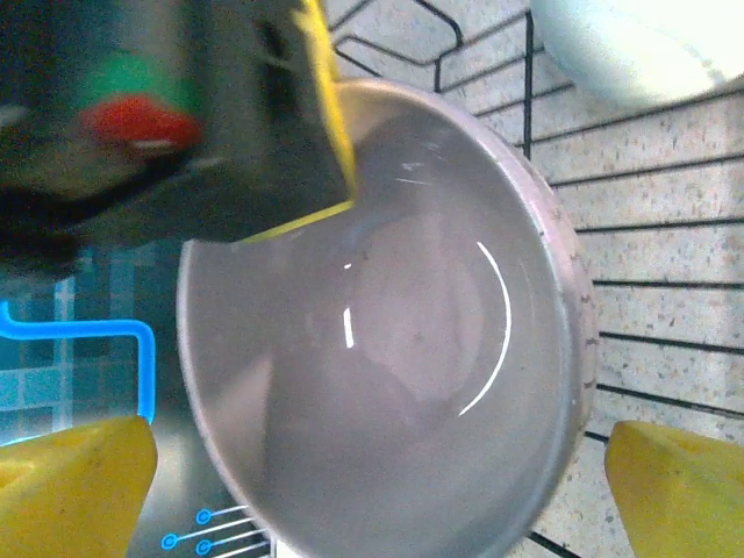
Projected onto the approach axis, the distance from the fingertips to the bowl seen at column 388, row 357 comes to 5 centimeters.
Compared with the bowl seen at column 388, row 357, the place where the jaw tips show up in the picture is lower.
